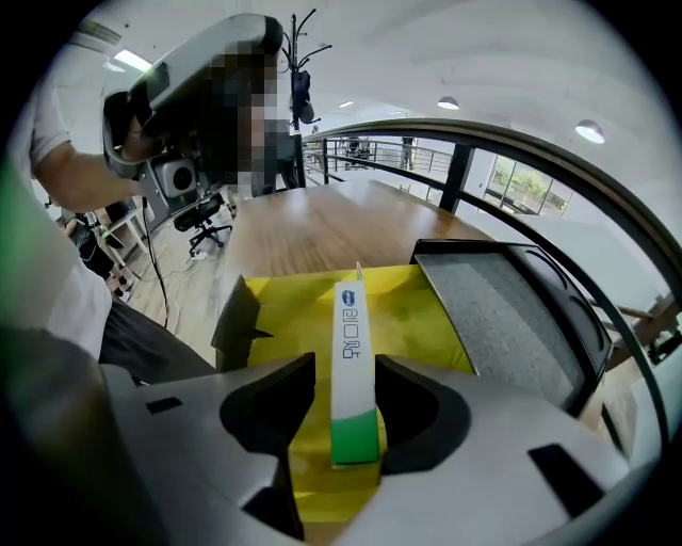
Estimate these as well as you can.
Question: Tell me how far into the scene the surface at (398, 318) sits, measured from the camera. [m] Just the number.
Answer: 0.18

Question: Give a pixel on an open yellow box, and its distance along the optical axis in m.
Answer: (421, 319), 0.18 metres

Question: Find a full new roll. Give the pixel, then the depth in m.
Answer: Not in this picture

